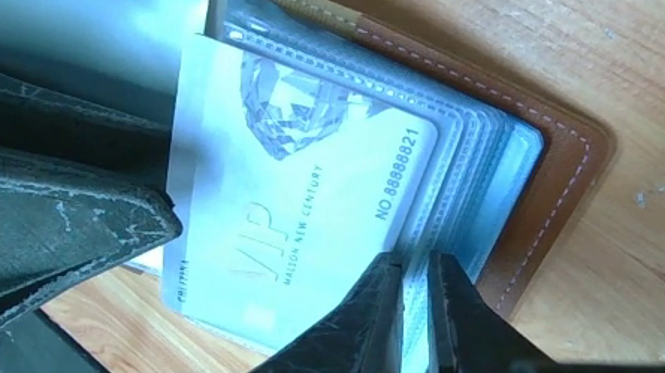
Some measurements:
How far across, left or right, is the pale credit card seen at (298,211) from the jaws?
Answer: 0.020m left
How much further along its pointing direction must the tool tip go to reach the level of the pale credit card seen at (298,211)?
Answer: Approximately 0.006m
